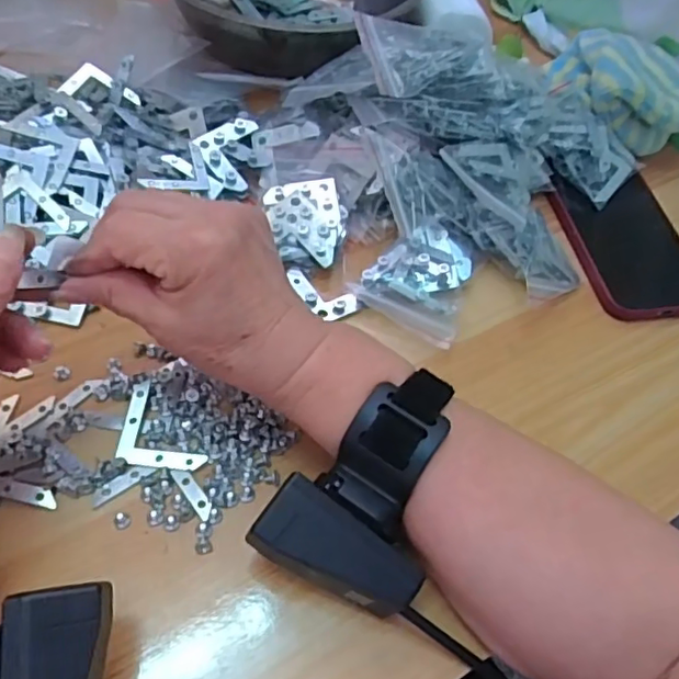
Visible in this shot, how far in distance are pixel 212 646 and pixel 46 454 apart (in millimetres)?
118

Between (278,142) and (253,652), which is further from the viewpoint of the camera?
(278,142)

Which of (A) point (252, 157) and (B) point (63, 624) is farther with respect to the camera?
(A) point (252, 157)

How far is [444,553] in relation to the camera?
0.256 metres

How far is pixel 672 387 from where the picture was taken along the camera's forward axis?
36.3 cm

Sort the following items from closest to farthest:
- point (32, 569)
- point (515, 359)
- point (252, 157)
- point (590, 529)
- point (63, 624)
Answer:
point (63, 624), point (590, 529), point (32, 569), point (515, 359), point (252, 157)

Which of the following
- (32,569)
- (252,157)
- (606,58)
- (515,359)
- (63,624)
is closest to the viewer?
(63,624)

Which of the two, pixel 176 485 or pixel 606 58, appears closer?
pixel 176 485

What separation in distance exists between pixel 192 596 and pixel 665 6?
539 millimetres

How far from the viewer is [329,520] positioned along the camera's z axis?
260mm

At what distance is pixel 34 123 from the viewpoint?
393 mm

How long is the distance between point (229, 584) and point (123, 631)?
0.045 m

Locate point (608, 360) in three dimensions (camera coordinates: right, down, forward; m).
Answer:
(0.162, 0.012, 0.372)

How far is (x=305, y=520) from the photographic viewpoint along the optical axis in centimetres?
25.8

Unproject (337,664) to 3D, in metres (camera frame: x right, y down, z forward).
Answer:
(-0.001, 0.135, 0.266)

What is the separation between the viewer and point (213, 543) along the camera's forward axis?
290mm

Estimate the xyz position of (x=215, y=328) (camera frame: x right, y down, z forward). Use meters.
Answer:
(-0.050, -0.005, 0.259)

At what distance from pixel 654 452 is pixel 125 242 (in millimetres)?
291

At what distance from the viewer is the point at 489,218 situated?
1.318 ft

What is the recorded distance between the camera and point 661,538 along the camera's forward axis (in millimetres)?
250

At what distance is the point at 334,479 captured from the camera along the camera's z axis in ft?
0.897

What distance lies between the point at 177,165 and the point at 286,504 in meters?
0.250

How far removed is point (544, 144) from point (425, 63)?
121 mm
